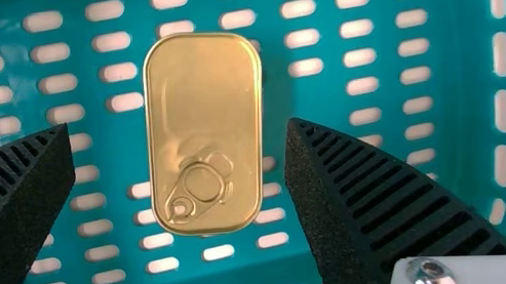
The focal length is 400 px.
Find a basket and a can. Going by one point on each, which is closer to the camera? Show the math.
Basket: pixel (332, 104), depth ≈ 25.6 cm
Can: pixel (203, 119), depth ≈ 19.5 cm
Depths: 19.5 < 25.6
Answer: can
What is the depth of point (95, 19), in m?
0.229
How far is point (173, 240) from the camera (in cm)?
26.0
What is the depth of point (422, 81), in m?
0.260
